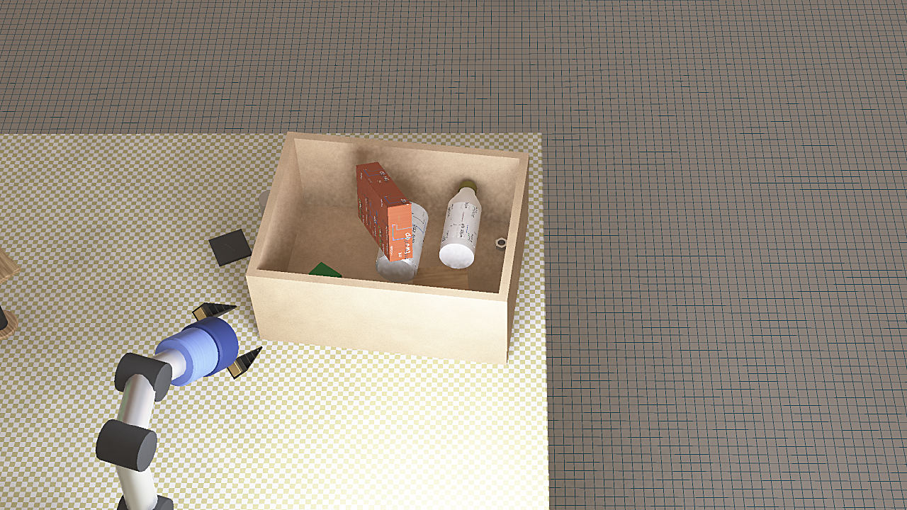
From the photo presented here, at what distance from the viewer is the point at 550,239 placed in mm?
3226

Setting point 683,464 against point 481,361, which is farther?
point 683,464

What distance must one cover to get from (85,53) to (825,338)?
1.929 metres

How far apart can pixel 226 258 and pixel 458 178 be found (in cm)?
41.3

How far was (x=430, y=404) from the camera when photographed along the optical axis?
225.0cm

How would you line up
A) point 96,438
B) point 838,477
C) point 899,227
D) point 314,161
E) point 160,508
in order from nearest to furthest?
point 160,508
point 96,438
point 314,161
point 838,477
point 899,227

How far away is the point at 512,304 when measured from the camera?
7.511ft

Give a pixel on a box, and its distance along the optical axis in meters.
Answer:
(385, 211), 2.192 meters

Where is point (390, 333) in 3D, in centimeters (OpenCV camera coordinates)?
(-9.8, 12.4, 226.9)

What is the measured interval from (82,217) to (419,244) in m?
0.632

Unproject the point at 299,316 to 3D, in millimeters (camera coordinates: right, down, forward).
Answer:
(-241, 96, 2267)

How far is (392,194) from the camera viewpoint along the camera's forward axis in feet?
7.265

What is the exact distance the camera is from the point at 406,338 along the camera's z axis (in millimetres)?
2273

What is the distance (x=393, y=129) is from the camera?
3442 mm

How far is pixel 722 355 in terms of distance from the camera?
3023mm

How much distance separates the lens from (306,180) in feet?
8.048

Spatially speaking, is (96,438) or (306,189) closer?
(96,438)

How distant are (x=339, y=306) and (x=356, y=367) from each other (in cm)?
12.2
